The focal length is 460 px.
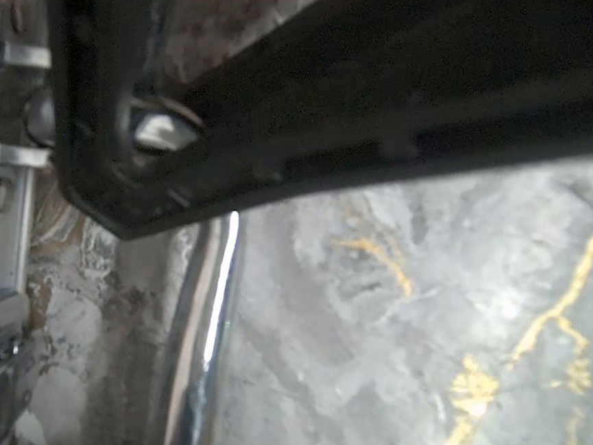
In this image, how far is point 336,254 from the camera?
10.2cm

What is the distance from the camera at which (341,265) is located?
0.336 feet

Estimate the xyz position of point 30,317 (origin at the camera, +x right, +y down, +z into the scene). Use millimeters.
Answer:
(-58, 20, 91)

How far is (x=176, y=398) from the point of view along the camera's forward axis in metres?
0.09

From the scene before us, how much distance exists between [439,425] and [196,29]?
0.09 m

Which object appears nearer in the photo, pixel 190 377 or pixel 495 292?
pixel 190 377

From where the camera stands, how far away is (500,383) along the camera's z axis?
108 mm

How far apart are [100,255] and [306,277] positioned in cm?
4.4

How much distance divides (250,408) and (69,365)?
41 mm

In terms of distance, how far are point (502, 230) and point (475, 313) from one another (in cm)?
1.6

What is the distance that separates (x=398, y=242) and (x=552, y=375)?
0.04 metres

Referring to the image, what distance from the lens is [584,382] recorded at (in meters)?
0.11

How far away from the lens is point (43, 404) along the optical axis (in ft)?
0.30

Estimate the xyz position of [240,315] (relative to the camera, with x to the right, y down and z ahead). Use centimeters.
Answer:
(-1.2, 1.9, 9.9)

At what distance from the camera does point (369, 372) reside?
0.342 ft

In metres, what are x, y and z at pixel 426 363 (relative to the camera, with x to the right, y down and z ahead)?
(0.024, 0.027, 0.106)

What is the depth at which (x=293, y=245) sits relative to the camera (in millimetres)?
101

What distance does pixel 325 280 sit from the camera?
0.10 metres

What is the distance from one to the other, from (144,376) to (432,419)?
0.06m
